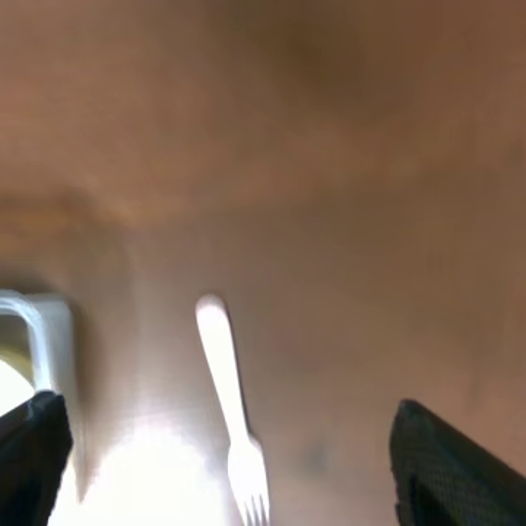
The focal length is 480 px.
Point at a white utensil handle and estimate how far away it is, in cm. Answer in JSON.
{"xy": [214, 322], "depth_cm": 34.9}
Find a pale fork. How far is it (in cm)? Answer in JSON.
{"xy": [246, 453], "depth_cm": 35.1}
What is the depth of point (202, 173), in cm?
34.5
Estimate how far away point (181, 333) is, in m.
0.35
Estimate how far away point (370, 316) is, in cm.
35.2
